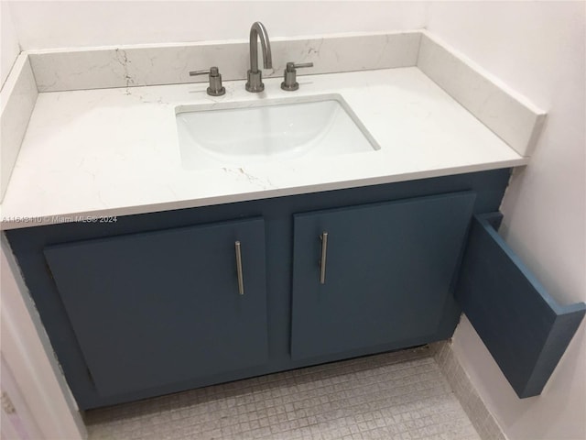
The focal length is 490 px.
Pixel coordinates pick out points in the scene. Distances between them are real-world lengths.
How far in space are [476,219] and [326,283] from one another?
1.35ft

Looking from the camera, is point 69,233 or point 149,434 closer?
point 69,233

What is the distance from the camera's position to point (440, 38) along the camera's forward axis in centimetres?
144

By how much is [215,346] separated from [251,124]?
0.62m

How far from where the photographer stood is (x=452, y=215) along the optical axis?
1222 millimetres

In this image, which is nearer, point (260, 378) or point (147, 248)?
point (147, 248)

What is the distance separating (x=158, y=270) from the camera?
1.12 metres

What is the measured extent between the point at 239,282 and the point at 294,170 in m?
0.30

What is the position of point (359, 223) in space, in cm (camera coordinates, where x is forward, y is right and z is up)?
(117, 16, -1)

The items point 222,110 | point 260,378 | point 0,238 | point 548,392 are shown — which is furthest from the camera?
point 260,378

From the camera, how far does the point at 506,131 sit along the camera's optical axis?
3.89 ft

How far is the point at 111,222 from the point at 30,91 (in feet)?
1.70

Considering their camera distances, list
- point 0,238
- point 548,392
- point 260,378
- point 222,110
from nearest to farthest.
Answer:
1. point 0,238
2. point 548,392
3. point 222,110
4. point 260,378

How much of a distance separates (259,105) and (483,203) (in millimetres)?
654

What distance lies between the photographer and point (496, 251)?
117 centimetres

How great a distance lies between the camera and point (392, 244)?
1.24 metres

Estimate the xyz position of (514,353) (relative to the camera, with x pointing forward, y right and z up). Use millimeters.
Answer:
(1167, 523, -315)

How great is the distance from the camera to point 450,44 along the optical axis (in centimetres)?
140

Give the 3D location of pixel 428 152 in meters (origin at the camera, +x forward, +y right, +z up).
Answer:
(1.16, 0.32, 0.16)

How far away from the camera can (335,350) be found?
4.74 ft

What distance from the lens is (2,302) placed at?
1.02 meters

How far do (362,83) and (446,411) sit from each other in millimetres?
1034

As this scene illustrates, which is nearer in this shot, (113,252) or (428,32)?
(113,252)
